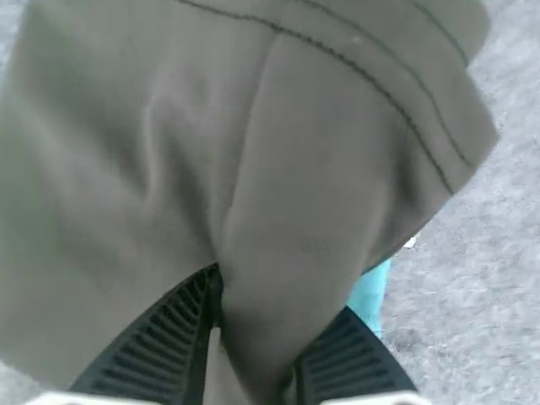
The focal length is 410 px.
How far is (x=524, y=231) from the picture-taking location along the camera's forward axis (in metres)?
0.193

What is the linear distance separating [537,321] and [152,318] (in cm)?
19.7

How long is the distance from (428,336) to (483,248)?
0.051 metres

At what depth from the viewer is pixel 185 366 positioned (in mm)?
89

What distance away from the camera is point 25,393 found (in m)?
0.193

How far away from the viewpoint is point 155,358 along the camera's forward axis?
8.9cm

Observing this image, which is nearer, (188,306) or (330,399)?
(330,399)

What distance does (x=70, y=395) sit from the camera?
0.245 ft

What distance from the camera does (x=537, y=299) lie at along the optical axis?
0.201m

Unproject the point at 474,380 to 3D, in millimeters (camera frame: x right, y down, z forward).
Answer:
(106, 92, 208)

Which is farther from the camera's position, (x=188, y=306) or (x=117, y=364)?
(x=188, y=306)

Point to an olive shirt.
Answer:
(209,145)

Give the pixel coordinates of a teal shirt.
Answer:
(372, 300)

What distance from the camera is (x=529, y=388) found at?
0.211 meters

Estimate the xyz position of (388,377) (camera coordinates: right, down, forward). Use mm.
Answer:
(25, 37, 85)

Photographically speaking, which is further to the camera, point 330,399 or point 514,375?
point 514,375

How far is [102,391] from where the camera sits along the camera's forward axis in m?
0.079

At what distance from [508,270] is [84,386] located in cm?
19.2

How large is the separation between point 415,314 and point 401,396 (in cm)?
13.0
